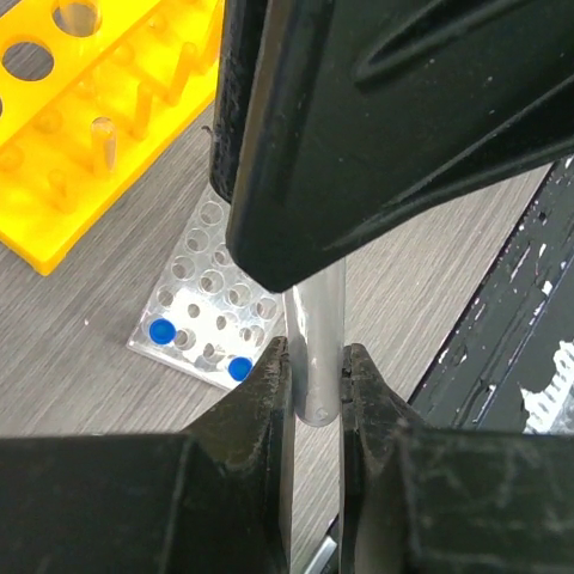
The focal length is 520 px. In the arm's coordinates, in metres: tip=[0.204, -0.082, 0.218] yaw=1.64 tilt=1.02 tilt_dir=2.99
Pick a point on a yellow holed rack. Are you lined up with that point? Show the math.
Yellow holed rack: at (32, 172)
Where the gripper would land if it went straight down: (214, 349)
Gap right in the picture ≈ -0.107 m
Gap up in the picture ≈ 0.102 m
Picture right, in the arm's axes = (cos(yaw), sin(yaw)) = (cos(1.64), sin(1.64)) = (-0.069, 0.998)
Picture up, in the arm's axes = (-sin(yaw), cos(yaw)) = (-0.998, -0.069)
Move = gap right × picture right + gap up × picture up = -0.107 × (-0.069, 0.998) + 0.102 × (-0.998, -0.069) = (-0.094, -0.114) m
Goal = tip + move = (0.204, -0.082) + (-0.094, -0.114) = (0.110, -0.196) m
Distance to move = √((-0.094)² + (-0.114)²) = 0.148 m
Lined up (within 0.02 m)? 0.148 ≥ 0.02, so no
